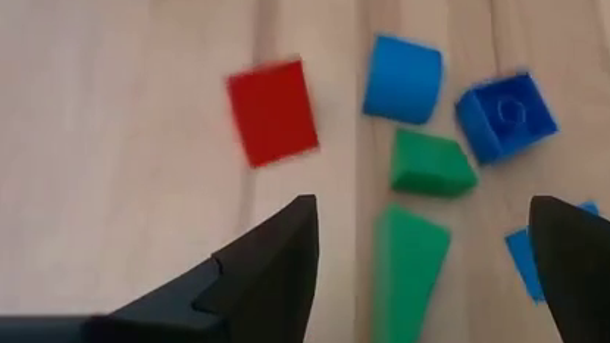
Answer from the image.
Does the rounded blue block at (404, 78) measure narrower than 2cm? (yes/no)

no

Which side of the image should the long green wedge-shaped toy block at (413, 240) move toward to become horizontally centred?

left

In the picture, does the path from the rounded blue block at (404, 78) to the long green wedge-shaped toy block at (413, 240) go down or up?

down

